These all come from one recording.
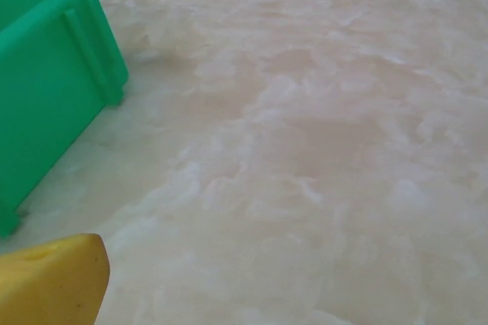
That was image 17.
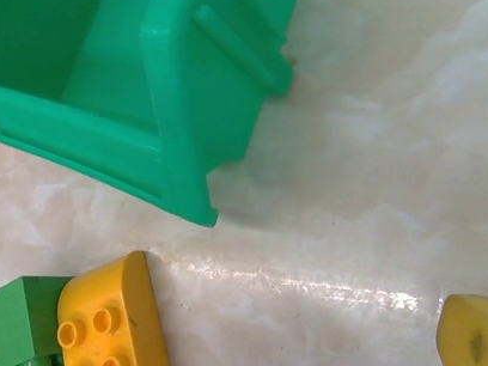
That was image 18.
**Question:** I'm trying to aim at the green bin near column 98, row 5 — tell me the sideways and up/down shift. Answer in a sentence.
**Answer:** Translate 5.1 cm left and 3.3 cm up.

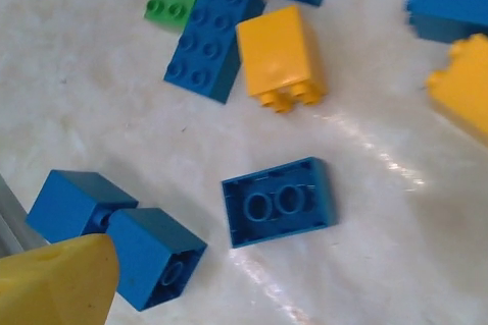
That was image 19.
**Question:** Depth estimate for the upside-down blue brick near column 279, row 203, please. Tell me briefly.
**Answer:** 18.3 cm, roughly.

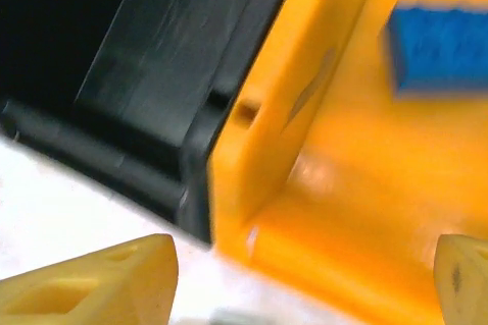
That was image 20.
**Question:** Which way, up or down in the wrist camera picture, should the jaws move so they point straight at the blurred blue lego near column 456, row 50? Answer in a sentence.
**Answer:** Move the hand up.

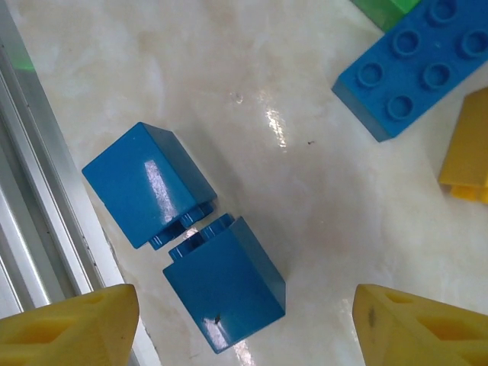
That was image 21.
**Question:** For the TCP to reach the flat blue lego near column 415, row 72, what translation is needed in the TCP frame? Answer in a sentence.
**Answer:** You'd move 6.3 cm right, 6.2 cm up and 4.7 cm forward.

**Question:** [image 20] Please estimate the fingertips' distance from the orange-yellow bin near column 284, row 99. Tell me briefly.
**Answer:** 5.0 cm in a straight line.

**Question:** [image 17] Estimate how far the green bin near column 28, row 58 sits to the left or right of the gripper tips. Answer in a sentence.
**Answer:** It's 12.6 cm left.

